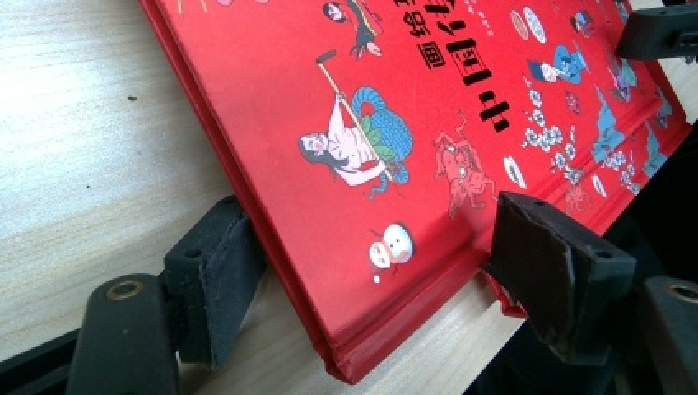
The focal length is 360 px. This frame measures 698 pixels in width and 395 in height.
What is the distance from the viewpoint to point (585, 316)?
0.069 meters

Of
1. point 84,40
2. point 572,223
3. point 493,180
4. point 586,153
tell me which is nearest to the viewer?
point 572,223

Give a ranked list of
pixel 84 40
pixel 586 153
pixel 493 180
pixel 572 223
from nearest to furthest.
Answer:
pixel 572 223 → pixel 84 40 → pixel 493 180 → pixel 586 153

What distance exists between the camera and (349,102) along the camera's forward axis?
0.328 feet

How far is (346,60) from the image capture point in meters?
0.105

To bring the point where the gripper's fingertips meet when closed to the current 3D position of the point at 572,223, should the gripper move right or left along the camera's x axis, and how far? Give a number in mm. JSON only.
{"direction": "right", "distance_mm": 41}

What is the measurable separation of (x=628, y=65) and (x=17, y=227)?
0.301m

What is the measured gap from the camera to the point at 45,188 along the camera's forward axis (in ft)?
0.283

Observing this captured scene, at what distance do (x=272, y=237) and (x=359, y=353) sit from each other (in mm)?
33

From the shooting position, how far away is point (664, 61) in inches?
12.61

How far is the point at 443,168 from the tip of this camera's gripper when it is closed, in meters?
0.027

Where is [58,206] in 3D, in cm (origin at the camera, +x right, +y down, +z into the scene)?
(-7.1, 0.2, 8.6)

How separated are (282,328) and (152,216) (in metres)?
0.048

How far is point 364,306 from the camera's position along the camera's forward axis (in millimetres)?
87

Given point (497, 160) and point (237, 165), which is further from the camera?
point (497, 160)

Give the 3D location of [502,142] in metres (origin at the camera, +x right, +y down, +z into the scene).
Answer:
(0.062, -0.022, 0.143)

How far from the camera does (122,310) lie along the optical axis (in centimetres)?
5.8

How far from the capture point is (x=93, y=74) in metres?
0.098

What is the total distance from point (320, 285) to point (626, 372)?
0.061 metres

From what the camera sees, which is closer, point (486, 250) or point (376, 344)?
point (376, 344)

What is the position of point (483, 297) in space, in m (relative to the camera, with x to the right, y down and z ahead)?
(0.054, 0.040, 0.143)

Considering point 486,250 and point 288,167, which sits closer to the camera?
point 288,167

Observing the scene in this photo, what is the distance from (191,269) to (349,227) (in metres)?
0.039

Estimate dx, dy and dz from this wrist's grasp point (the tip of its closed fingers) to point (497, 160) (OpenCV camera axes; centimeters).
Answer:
(4.8, -2.2, 2.3)

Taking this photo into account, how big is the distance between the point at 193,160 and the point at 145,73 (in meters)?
0.030

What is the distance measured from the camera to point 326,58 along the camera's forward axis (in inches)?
3.94

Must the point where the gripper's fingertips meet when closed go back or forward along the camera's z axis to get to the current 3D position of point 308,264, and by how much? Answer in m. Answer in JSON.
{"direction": "back", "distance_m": 0.030}
